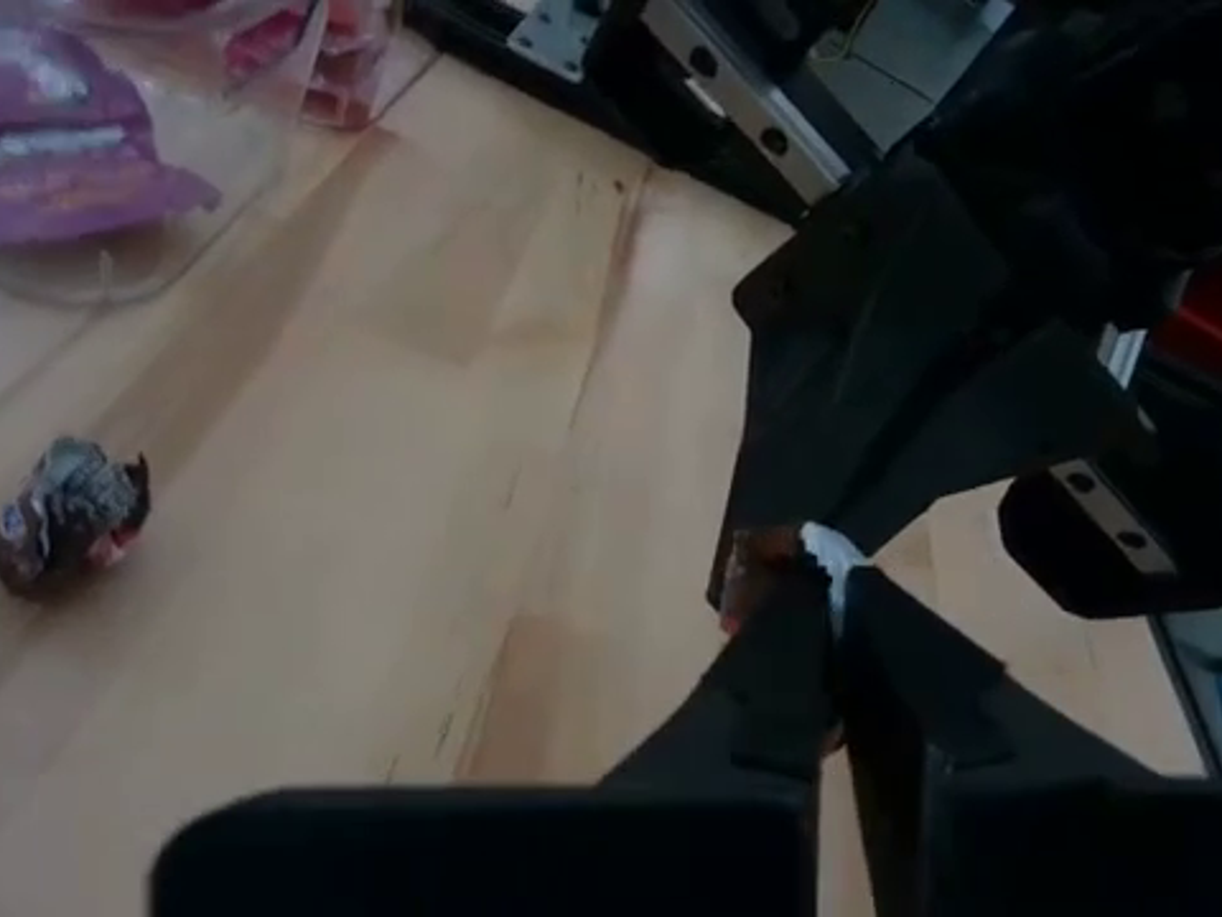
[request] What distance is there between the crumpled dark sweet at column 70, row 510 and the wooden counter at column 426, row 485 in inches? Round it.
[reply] The distance is about 4 inches.
